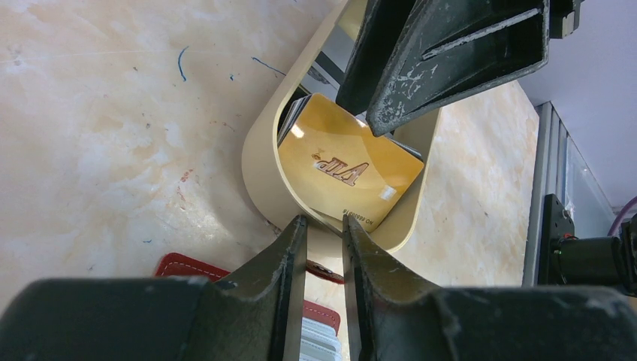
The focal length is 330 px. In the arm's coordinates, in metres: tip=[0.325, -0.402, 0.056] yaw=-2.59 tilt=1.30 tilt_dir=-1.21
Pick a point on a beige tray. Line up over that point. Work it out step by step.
Beige tray: at (279, 204)
Spot straight below the gripper: (323, 222)
Error right in the picture ≈ -0.019 m
Error up in the picture ≈ 0.008 m
Picture right, in the arm's axes = (cos(yaw), sin(yaw)) = (cos(-2.59), sin(-2.59)) = (-0.852, -0.524)
Picture up, in the arm's axes = (-sin(yaw), cos(yaw)) = (0.524, -0.852)
Move = error right × picture right + error up × picture up = -0.019 × (-0.852, -0.524) + 0.008 × (0.524, -0.852) = (0.020, 0.003) m
New position = tip + move = (0.325, -0.402) + (0.020, 0.003) = (0.345, -0.399) m
Distance to move = √(0.020² + 0.003²) = 0.02022 m
Already lined up (within 0.02 m)? 0.02022 ≥ 0.02, so no
